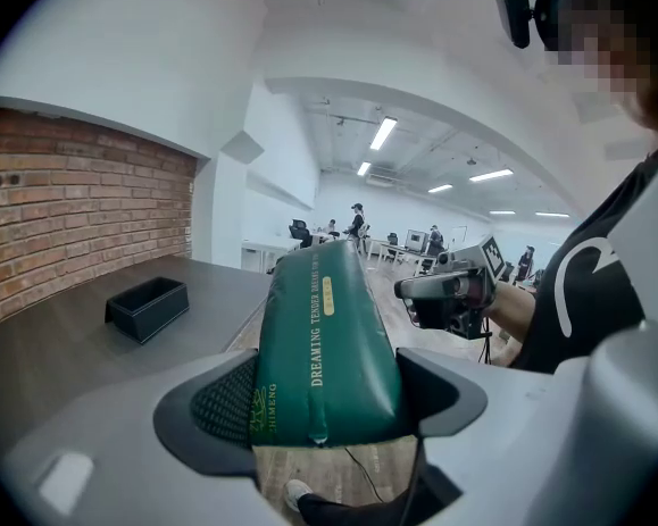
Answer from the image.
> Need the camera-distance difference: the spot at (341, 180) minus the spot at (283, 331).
5.04 meters behind.
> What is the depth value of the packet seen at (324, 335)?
The depth is 0.08 meters.
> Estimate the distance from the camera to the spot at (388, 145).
3.62 meters from the camera.
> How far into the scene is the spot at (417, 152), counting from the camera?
Its depth is about 3.66 meters.
